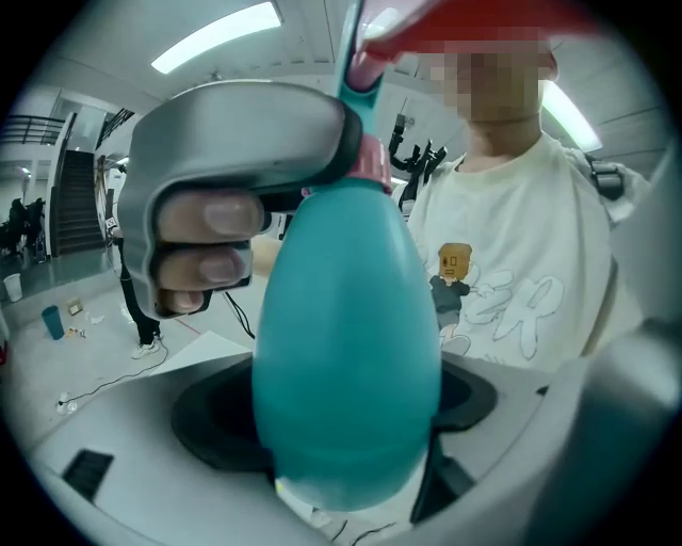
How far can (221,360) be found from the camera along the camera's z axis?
0.291ft

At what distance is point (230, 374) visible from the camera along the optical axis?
3.32 inches

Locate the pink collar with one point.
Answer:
[372,162]

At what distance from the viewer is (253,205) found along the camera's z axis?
0.372 feet

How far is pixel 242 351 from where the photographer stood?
59.2 cm

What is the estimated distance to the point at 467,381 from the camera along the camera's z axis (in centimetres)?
8.9

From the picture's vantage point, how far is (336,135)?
0.11 m

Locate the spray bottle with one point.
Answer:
(347, 352)

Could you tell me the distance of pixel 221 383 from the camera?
0.08 meters

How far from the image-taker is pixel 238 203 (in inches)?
4.38
